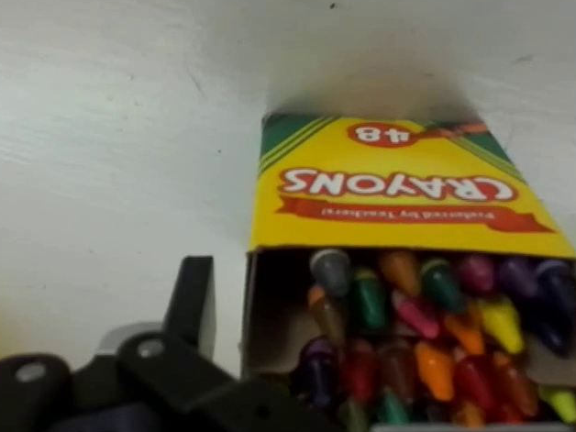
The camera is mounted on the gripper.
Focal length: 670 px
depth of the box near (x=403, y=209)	161 millimeters.
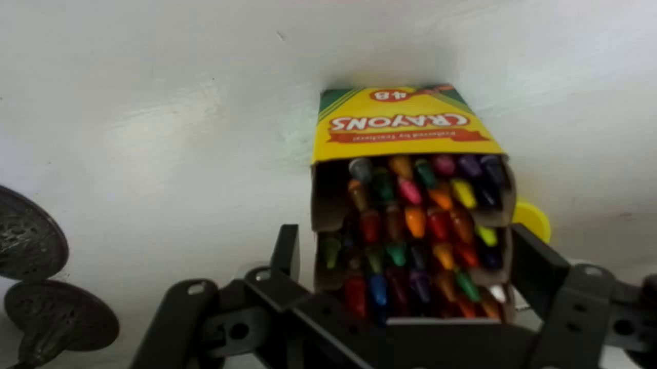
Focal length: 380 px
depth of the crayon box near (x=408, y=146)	149 millimeters.
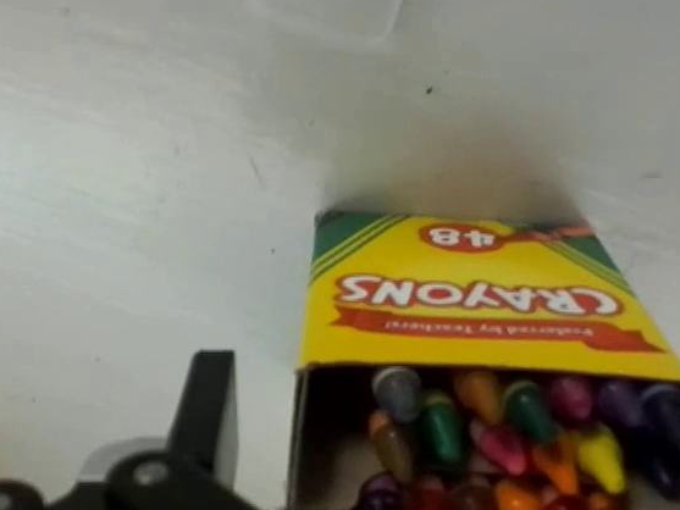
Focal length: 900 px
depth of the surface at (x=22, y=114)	232 millimeters.
